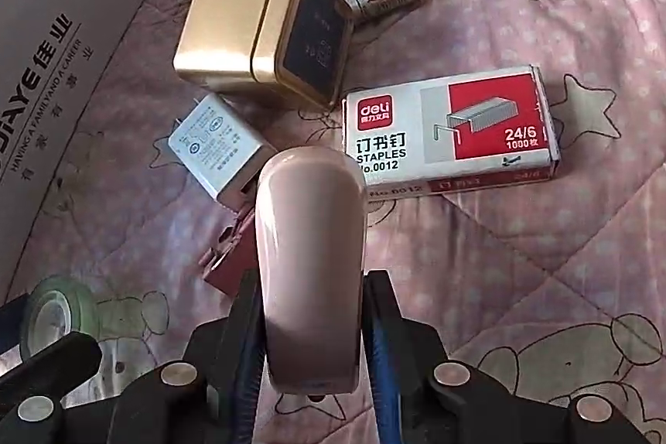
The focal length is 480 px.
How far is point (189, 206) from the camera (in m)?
0.20
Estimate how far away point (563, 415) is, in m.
0.07
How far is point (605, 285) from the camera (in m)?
0.12
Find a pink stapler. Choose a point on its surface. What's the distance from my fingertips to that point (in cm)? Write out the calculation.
Where the fingertips would meet: pixel (317, 292), depth ≈ 12.9 cm
Pink stapler: pixel (310, 256), depth ≈ 9.8 cm
Forward = object depth - fingertip depth = 9.8 - 12.9 = -3.1 cm
Right of the fingertips ≈ -0.2 cm
Down from the fingertips ≈ -1.7 cm
Total distance = sqrt(forward^2 + right^2 + down^2) = sqrt((-3.1)^2 + (-0.2)^2 + (-1.7)^2) = 3.5 cm
